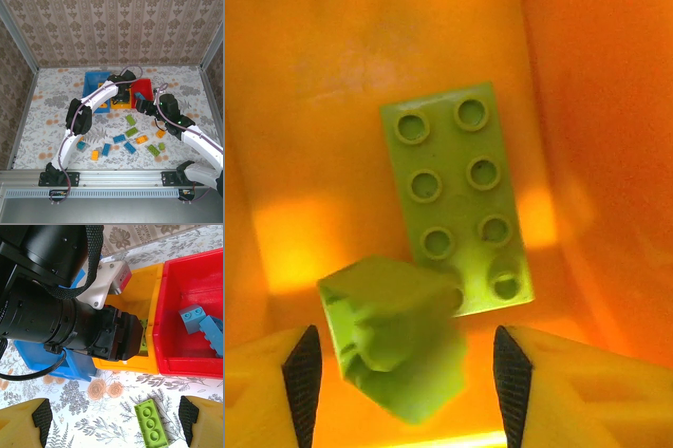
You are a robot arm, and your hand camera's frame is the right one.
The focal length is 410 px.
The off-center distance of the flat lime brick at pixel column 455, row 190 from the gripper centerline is 1.4 centimeters right.
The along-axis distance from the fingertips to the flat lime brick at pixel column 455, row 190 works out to 3.4 centimeters.
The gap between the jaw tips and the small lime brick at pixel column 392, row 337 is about 0.4 centimeters.
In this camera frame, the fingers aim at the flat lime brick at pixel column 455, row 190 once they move up.
